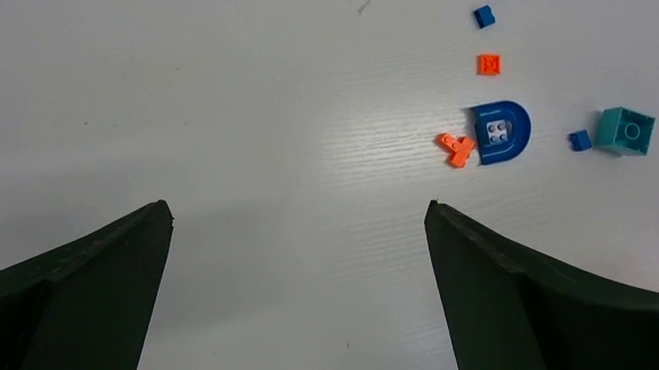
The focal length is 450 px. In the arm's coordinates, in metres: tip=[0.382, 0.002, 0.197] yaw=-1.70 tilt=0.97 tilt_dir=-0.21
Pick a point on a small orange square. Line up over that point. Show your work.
Small orange square: at (488, 62)
Going straight down, the gripper lands at: (280, 204)
Gap right in the image ≈ 0.166 m
Gap up in the image ≈ 0.111 m
Image right, in the arm's axes = (cos(yaw), sin(yaw)) = (cos(-1.70), sin(-1.70)) = (-0.129, -0.992)
Image up, in the arm's axes = (-sin(yaw), cos(yaw)) = (0.992, -0.129)
Move = gap right × image right + gap up × image up = 0.166 × (-0.129, -0.992) + 0.111 × (0.992, -0.129) = (0.089, -0.179) m
New position = tip + move = (0.382, 0.002) + (0.089, -0.179) = (0.471, -0.177) m
Length of the move = √(0.089² + (-0.179)²) = 0.200 m
Lined up to begin with (within 0.02 m)? 0.200 ≥ 0.02, so no
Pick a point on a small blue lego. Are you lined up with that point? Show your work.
Small blue lego: at (483, 14)
Going straight down, the gripper lands at: (280, 204)
Gap right in the image ≈ 0.161 m
Gap up in the image ≈ 0.148 m
Image right, in the arm's axes = (cos(yaw), sin(yaw)) = (cos(-1.70), sin(-1.70)) = (-0.129, -0.992)
Image up, in the arm's axes = (-sin(yaw), cos(yaw)) = (0.992, -0.129)
Move = gap right × image right + gap up × image up = 0.161 × (-0.129, -0.992) + 0.148 × (0.992, -0.129) = (0.126, -0.179) m
New position = tip + move = (0.382, 0.002) + (0.126, -0.179) = (0.508, -0.177) m
Length of the move = √(0.126² + (-0.179)²) = 0.219 m
Lined up (within 0.02 m)? 0.219 ≥ 0.02, so no
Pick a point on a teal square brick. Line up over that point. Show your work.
Teal square brick: at (625, 130)
Going straight down, the gripper lands at: (280, 204)
Gap right in the image ≈ 0.270 m
Gap up in the image ≈ 0.054 m
Image right, in the arm's axes = (cos(yaw), sin(yaw)) = (cos(-1.70), sin(-1.70)) = (-0.129, -0.992)
Image up, in the arm's axes = (-sin(yaw), cos(yaw)) = (0.992, -0.129)
Move = gap right × image right + gap up × image up = 0.270 × (-0.129, -0.992) + 0.054 × (0.992, -0.129) = (0.019, -0.275) m
New position = tip + move = (0.382, 0.002) + (0.019, -0.275) = (0.401, -0.273) m
Length of the move = √(0.019² + (-0.275)²) = 0.276 m
Lined up to begin with (within 0.02 m)? 0.276 ≥ 0.02, so no
